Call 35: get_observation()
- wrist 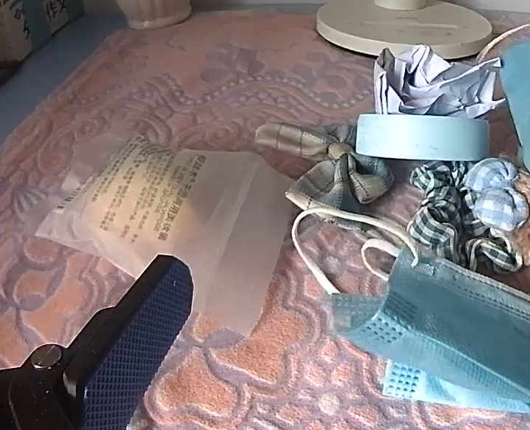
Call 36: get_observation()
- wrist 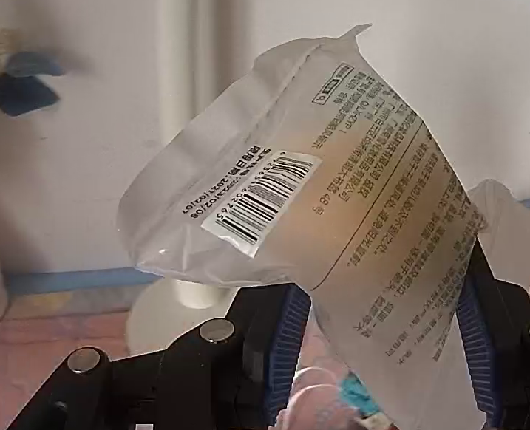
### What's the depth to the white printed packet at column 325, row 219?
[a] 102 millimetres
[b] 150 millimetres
[a] 102 millimetres

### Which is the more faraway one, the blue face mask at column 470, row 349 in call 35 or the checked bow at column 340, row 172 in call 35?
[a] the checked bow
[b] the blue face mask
[a] the checked bow

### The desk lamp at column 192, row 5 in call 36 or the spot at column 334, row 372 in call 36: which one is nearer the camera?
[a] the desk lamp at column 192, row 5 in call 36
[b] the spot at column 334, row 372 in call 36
[a] the desk lamp at column 192, row 5 in call 36

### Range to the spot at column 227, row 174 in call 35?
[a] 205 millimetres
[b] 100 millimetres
[a] 205 millimetres

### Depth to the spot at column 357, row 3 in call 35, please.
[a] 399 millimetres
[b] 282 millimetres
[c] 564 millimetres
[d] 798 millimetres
[a] 399 millimetres

